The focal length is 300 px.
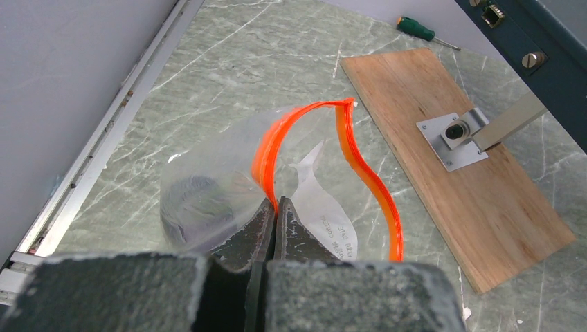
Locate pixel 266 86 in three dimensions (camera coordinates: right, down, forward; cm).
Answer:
(-4.4, -13.8, 50.5)

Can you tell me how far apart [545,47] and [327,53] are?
0.406 m

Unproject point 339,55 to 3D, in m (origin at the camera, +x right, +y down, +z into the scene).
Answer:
(0.091, -0.218, 0.579)

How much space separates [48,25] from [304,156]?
13.43 inches

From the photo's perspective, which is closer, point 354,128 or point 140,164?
point 140,164

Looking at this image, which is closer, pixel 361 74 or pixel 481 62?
pixel 361 74

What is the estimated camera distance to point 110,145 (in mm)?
405

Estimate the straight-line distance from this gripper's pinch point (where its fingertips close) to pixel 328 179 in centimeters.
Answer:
30.1

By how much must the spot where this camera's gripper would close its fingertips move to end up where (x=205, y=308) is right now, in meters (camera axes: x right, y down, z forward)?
(-0.005, 0.000, -0.113)

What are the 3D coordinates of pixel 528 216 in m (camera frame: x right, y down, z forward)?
(0.378, 0.079, 0.474)

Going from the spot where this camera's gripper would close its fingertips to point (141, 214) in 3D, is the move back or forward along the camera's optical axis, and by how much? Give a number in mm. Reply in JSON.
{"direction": "forward", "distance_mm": 216}

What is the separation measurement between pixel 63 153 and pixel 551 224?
2.395ft

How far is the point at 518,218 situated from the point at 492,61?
40.5cm

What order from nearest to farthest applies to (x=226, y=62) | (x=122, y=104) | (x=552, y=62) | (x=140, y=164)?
1. (x=552, y=62)
2. (x=140, y=164)
3. (x=122, y=104)
4. (x=226, y=62)

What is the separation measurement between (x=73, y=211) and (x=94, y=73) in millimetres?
191

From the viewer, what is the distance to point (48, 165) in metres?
0.365

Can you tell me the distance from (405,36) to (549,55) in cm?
50.0

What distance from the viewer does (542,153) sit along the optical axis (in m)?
0.570

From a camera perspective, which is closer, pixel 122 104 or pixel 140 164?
pixel 140 164

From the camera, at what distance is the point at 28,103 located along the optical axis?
0.318 m

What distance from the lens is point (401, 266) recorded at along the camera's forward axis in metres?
0.034

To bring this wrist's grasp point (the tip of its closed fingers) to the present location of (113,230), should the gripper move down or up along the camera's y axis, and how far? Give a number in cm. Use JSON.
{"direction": "down", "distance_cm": 5.7}

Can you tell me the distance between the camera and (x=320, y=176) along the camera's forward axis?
44.4 centimetres

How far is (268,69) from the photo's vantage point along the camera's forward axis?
523mm

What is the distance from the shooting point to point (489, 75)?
0.656 metres

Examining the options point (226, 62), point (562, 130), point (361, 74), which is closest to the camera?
point (226, 62)

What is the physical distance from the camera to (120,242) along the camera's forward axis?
0.346 metres
